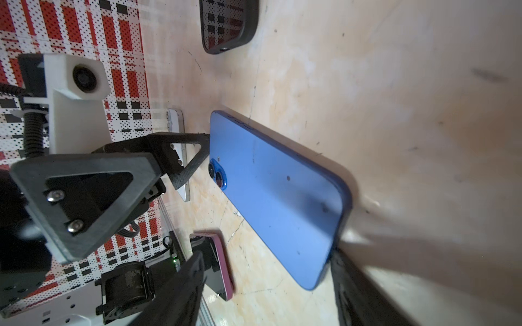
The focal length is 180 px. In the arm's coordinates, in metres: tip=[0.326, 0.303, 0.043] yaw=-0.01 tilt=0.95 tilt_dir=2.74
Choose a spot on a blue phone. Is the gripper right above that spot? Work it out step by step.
Blue phone: pixel (291, 198)
Going straight down, the gripper lands at: (294, 245)
Gap right in the picture: about -0.002 m
Gap up in the picture: about 0.027 m
Picture right, in the arm's axes = (cos(yaw), sin(yaw)) = (cos(-0.01), sin(-0.01)) = (1.000, -0.010)
Picture up, in the arm's axes = (-sin(yaw), cos(yaw)) = (0.010, 1.000)
Move = gap right * picture right + gap up * picture up = -0.002 * (1.000, -0.010) + 0.027 * (0.010, 1.000) = (-0.002, 0.027) m
New position = tip + move = (0.326, 0.303) + (-0.002, 0.027) = (0.324, 0.330) m
Length of the move = sqrt((-0.002)^2 + 0.027^2) = 0.027 m
Lined up (within 0.02 m)? 0.027 >= 0.02, so no
